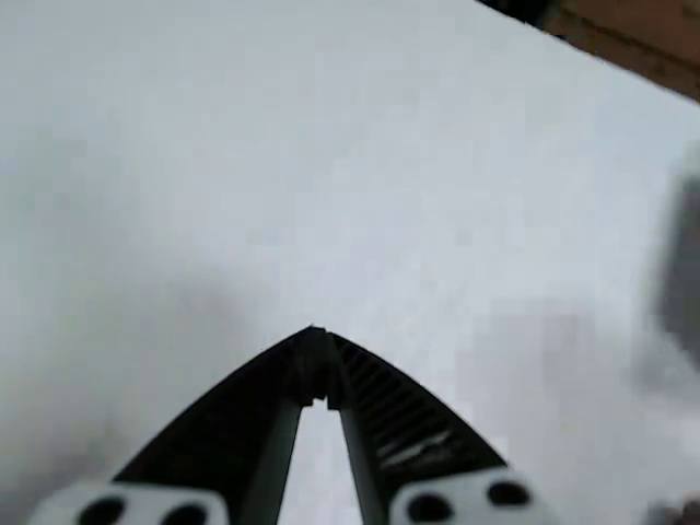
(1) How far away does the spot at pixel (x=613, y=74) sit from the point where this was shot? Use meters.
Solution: approximately 0.322 meters
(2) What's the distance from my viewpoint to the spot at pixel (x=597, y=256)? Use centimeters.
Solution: approximately 24.0 centimeters
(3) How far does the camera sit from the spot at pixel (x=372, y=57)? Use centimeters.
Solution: approximately 29.9 centimeters
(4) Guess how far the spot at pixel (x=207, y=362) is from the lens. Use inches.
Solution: approximately 7.4 inches
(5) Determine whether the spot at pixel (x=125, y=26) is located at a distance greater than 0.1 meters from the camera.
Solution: yep
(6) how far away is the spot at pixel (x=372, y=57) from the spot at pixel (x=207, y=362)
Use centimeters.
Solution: approximately 20.7 centimeters
